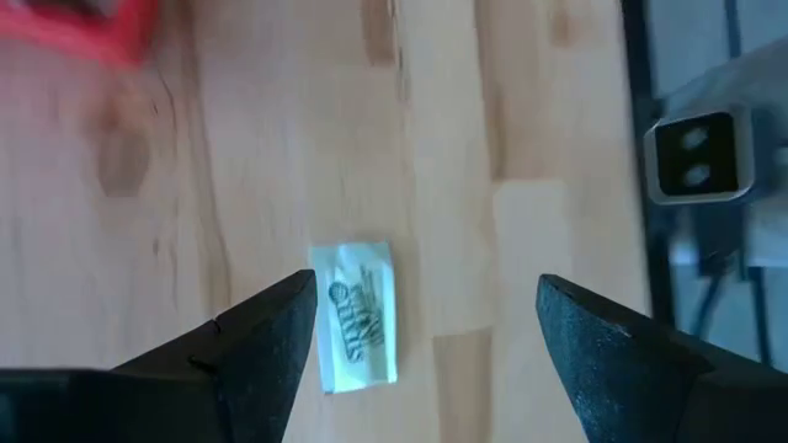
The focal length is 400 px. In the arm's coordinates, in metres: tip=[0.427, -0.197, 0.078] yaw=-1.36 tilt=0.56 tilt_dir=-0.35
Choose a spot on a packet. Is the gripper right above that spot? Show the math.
Packet: pixel (353, 270)
Going straight down, the gripper lands at: (370, 286)
Error right in the picture ~ -0.008 m
Error up in the picture ~ 0.007 m
Picture right, in the arm's axes = (cos(yaw), sin(yaw)) = (cos(-1.36), sin(-1.36)) = (0.209, -0.978)
Picture up, in the arm's axes = (-sin(yaw), cos(yaw)) = (0.978, 0.209)
Move = error right * picture right + error up * picture up = -0.008 * (0.209, -0.978) + 0.007 * (0.978, 0.209) = (0.005, 0.009) m
Goal = tip + move = (0.427, -0.197) + (0.005, 0.009) = (0.432, -0.188) m
Length of the move = sqrt(0.005**2 + 0.009**2) = 0.010 m
Lined up (within 0.02 m)? 0.010 < 0.02, so yes
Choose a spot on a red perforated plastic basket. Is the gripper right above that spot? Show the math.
Red perforated plastic basket: pixel (111, 38)
Going straight down, the gripper lands at: (370, 286)
Error right in the picture ~ -0.102 m
Error up in the picture ~ 0.091 m
Picture right, in the arm's axes = (cos(yaw), sin(yaw)) = (cos(-1.36), sin(-1.36)) = (0.209, -0.978)
Picture up, in the arm's axes = (-sin(yaw), cos(yaw)) = (0.978, 0.209)
Move = error right * picture right + error up * picture up = -0.102 * (0.209, -0.978) + 0.091 * (0.978, 0.209) = (0.068, 0.119) m
Goal = tip + move = (0.427, -0.197) + (0.068, 0.119) = (0.495, -0.078) m
Length of the move = sqrt(0.068**2 + 0.119**2) = 0.137 m
Lined up (within 0.02 m)? 0.137 >= 0.02, so no
